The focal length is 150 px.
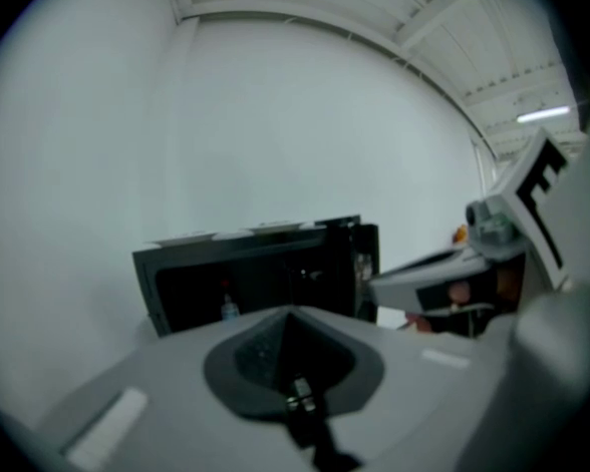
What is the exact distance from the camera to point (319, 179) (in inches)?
27.35

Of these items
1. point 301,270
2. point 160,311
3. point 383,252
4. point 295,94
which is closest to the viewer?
point 160,311

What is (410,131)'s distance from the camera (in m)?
0.938

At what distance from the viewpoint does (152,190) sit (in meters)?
0.454

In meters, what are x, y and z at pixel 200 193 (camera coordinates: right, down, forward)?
(-0.382, -0.171, 0.534)

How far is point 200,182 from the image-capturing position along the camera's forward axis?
53.0 centimetres

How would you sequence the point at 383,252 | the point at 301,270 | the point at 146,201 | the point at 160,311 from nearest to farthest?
1. the point at 160,311
2. the point at 301,270
3. the point at 146,201
4. the point at 383,252

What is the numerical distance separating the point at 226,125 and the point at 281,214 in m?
0.484

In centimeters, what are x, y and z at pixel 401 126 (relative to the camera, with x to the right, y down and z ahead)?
(85.4, -85.3, 90.0)

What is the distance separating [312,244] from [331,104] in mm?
922

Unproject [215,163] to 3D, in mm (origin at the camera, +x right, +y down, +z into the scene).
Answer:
(-330, -303, 545)

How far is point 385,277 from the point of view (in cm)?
12.3

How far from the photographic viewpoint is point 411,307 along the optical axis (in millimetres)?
94

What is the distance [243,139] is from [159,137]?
0.389 meters

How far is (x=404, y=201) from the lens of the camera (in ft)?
2.926

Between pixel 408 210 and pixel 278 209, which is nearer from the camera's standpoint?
pixel 278 209

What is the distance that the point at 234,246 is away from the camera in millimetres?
214

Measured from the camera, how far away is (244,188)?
0.590 metres

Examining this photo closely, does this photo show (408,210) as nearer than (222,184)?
No

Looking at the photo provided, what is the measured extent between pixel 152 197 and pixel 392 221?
1.256 meters

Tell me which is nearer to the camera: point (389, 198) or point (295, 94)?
point (295, 94)

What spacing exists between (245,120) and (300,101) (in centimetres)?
33.0

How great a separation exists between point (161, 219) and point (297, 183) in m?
0.603
